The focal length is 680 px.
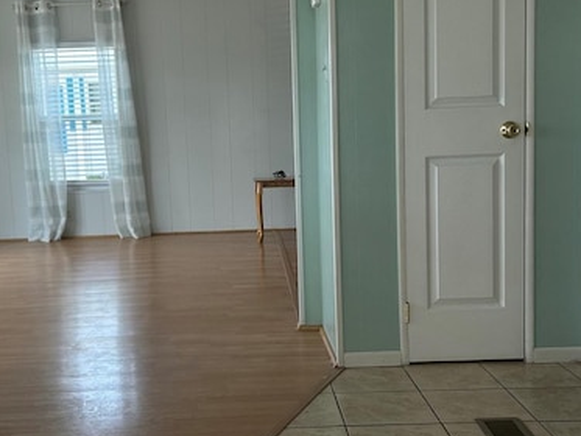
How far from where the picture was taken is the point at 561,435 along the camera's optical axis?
89.5 inches

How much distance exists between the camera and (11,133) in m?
6.54

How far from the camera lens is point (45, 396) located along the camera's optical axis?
8.68 ft

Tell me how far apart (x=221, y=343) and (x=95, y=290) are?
5.07 ft

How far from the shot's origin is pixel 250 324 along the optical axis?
360 centimetres

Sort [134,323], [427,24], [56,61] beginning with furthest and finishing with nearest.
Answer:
[56,61]
[134,323]
[427,24]

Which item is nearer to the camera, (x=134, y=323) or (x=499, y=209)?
(x=499, y=209)

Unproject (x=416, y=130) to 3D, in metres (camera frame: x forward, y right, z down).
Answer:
(2.80, 0.50, -0.35)

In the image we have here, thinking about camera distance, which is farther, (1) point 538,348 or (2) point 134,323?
(2) point 134,323

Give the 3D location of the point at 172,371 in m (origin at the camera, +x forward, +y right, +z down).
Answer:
(2.92, -0.52, 0.67)

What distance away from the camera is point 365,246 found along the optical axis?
2.86m

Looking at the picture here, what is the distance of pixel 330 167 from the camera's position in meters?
2.86

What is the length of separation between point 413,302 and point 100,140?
15.0ft

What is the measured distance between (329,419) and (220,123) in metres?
4.66

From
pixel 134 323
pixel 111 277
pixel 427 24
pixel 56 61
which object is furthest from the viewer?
pixel 56 61

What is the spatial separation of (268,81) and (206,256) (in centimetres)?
204

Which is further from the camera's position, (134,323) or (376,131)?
(134,323)

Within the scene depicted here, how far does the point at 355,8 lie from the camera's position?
274cm

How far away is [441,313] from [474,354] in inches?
8.8

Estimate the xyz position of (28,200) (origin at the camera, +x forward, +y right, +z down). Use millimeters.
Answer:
(6541, -2607, -179)

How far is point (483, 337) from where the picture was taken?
114 inches

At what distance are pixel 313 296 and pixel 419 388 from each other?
928 mm

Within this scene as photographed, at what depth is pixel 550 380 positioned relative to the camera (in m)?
2.74
